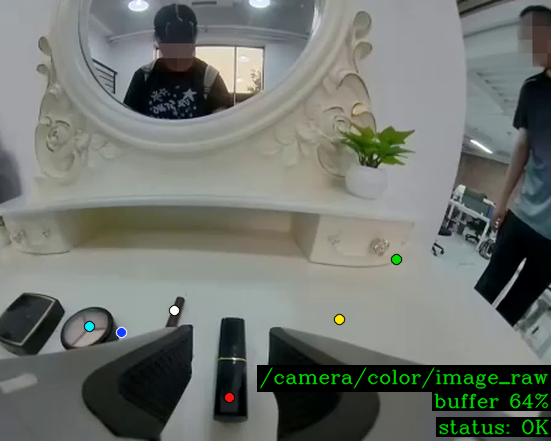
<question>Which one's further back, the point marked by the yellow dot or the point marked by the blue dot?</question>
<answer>the point marked by the yellow dot</answer>
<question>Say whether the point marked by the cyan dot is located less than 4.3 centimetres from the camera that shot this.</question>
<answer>nope</answer>
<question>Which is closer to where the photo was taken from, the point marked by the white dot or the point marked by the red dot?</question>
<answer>the point marked by the red dot</answer>
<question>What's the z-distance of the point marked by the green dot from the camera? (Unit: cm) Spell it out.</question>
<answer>twenty-eight centimetres</answer>
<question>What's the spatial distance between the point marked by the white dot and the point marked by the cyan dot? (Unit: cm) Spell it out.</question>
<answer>eight centimetres</answer>
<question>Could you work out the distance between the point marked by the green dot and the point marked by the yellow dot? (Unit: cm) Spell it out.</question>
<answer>seventeen centimetres</answer>
